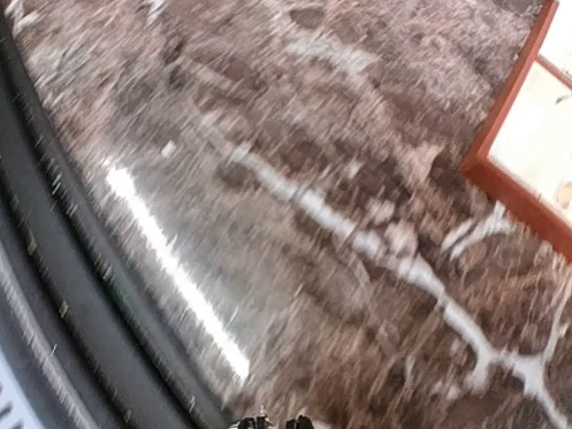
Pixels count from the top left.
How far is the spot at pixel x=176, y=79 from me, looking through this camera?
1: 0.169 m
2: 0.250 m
1
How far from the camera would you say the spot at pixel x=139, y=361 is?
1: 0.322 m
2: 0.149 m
2
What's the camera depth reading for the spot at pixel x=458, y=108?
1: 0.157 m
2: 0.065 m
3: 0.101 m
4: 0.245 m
1
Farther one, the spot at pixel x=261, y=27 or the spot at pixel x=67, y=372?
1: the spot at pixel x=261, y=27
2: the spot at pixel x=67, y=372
1
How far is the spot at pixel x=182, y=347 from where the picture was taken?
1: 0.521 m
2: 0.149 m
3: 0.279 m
2
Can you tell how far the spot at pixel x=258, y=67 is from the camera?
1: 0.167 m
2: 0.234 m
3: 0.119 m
1
